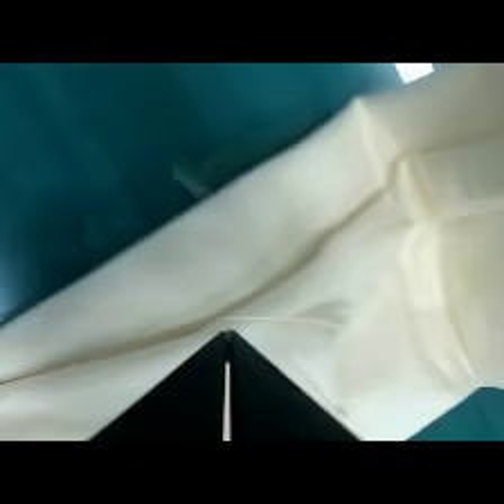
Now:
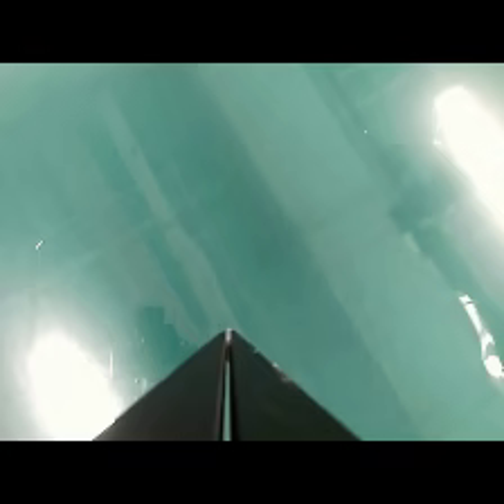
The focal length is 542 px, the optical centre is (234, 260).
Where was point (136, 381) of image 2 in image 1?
out of view
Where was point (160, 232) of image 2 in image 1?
out of view
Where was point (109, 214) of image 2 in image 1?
out of view
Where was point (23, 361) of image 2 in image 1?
out of view
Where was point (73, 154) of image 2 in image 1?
out of view
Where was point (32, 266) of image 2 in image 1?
out of view
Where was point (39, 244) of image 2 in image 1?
out of view
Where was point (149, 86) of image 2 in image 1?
out of view
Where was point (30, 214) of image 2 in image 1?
out of view
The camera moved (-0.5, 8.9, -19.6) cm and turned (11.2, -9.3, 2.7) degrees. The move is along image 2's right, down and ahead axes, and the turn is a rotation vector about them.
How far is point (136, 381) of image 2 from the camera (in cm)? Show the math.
In image 1: out of view, so can't triangulate
Depth by eye ≈ 39.7 cm
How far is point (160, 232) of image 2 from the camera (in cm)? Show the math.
In image 1: out of view, so can't triangulate
Depth by eye ≈ 41.1 cm
